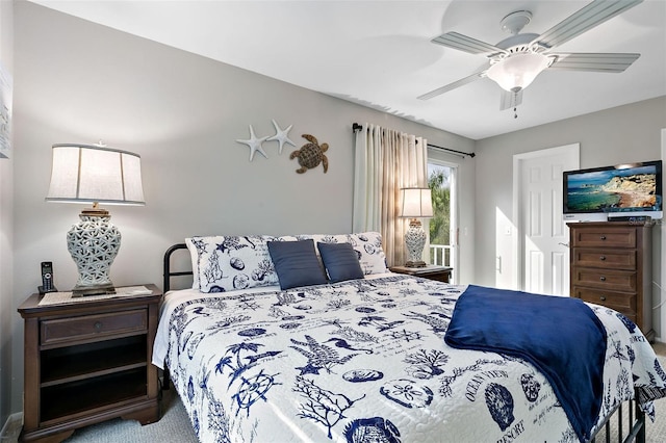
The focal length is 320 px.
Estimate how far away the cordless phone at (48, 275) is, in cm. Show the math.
Edges: (43, 261), (47, 293)
Real size across the view ≈ 18.8 cm
Apparent size = √((47 - 43)² + (293 - 261)²) = 32 px
Depth = focal length · real size / apparent size = 320 · 18.8 / 32 = 188.0 cm
